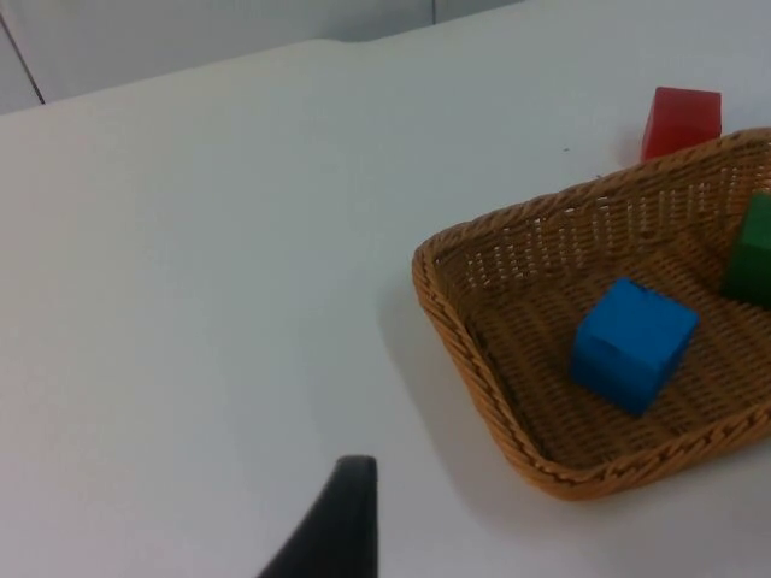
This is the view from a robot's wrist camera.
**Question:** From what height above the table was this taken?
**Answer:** 39.5cm

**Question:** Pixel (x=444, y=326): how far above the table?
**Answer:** 6.1cm

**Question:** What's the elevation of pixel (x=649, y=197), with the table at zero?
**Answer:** 5.0cm

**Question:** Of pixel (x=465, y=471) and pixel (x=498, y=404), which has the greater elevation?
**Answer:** Pixel (x=498, y=404)

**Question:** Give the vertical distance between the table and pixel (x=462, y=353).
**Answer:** 6.1cm

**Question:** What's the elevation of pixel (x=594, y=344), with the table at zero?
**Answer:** 5.4cm

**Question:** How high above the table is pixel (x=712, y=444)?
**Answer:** 5.5cm

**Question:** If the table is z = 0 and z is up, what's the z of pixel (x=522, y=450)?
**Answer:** 6.2cm

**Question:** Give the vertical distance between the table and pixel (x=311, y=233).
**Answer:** 0.0cm

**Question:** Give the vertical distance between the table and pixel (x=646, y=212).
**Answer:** 4.0cm

